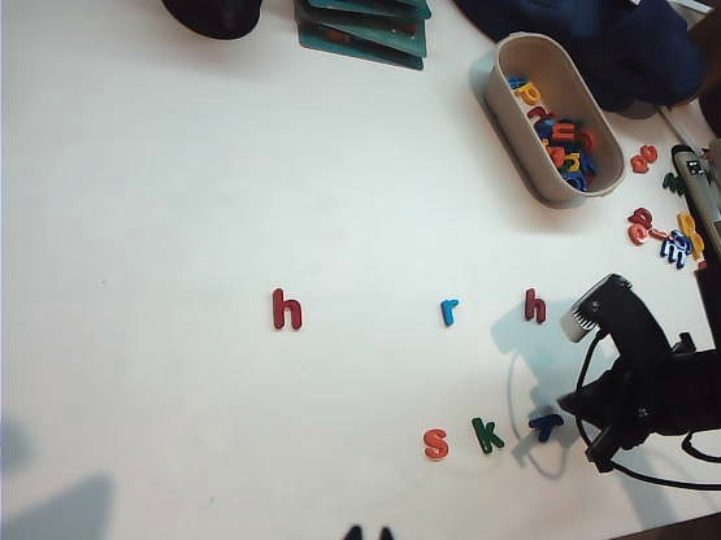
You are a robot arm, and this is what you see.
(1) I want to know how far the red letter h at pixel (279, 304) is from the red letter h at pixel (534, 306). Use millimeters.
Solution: 251 millimeters.
